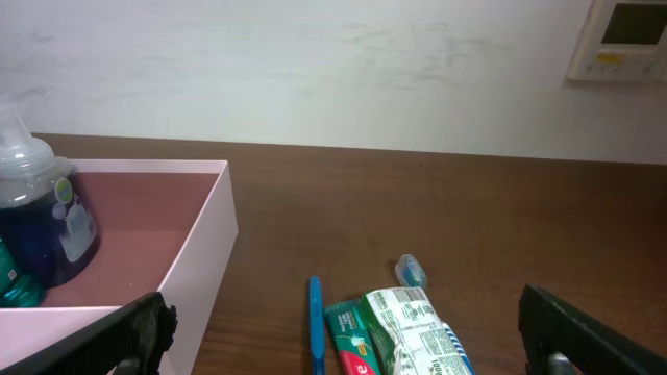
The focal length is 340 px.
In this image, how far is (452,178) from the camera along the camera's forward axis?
0.530 m

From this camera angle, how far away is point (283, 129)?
61.7 centimetres

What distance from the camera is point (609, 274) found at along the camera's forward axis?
0.350 metres

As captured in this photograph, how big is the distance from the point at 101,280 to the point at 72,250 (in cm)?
3.9

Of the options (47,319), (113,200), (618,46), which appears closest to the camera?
(47,319)

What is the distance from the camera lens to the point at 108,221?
1.215 ft

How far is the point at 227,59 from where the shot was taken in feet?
1.842

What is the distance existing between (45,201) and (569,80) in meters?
0.695

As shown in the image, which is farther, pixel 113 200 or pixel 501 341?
pixel 113 200

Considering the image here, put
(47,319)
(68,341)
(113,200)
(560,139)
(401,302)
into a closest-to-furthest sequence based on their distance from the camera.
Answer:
(68,341), (47,319), (401,302), (113,200), (560,139)

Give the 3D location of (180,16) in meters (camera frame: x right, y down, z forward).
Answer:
(-0.238, -0.271, 0.533)

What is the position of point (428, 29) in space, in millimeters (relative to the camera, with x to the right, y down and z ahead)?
(150, -240, 514)

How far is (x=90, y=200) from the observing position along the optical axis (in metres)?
0.355

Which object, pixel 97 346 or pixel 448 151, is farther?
pixel 448 151

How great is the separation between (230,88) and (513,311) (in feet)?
1.721

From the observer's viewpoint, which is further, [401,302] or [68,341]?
[401,302]

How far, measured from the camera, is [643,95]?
53.4 centimetres

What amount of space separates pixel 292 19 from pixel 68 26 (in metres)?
0.377

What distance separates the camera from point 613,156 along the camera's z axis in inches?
23.27

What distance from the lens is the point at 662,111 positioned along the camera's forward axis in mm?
544

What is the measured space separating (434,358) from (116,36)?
2.140 feet

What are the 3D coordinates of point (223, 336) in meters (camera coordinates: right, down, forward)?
(-0.088, 0.124, 0.276)

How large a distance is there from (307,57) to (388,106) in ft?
0.515
